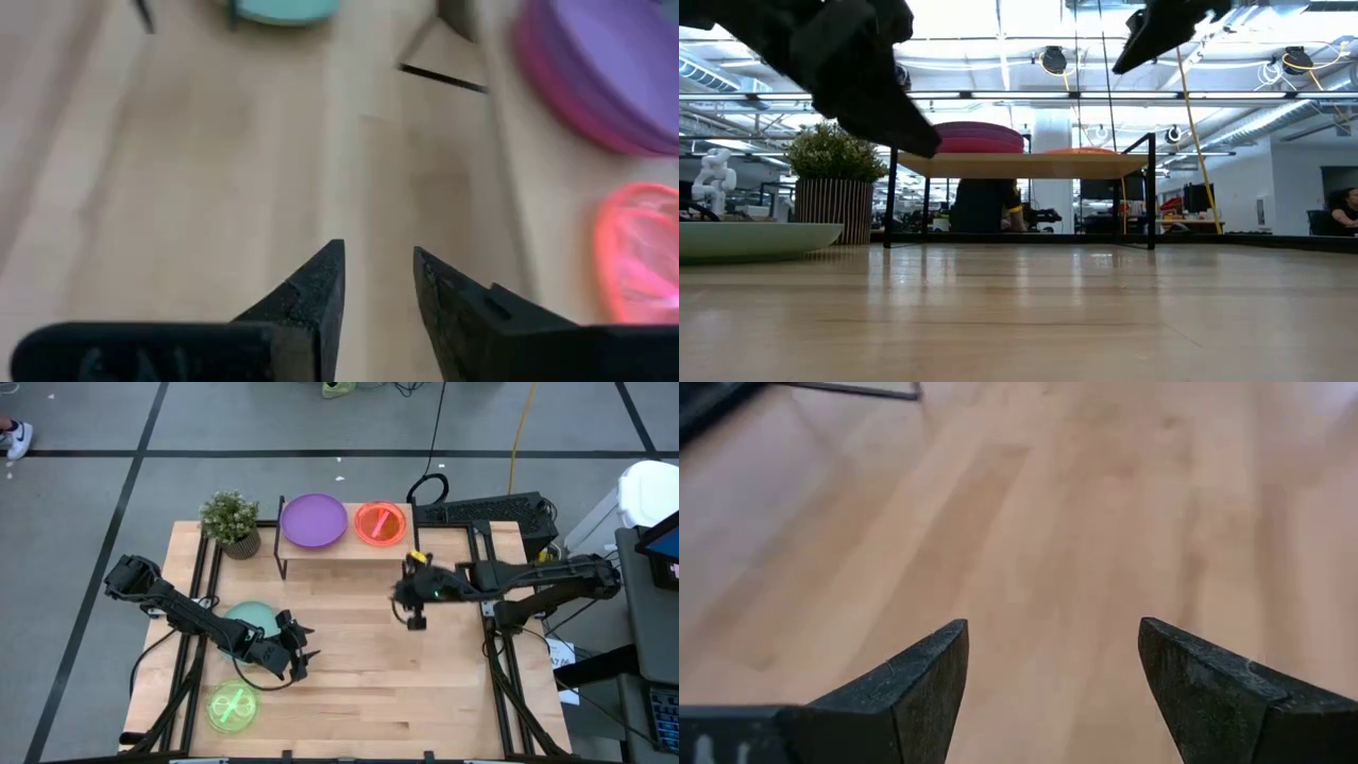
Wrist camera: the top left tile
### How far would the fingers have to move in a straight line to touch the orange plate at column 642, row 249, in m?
About 0.227 metres.

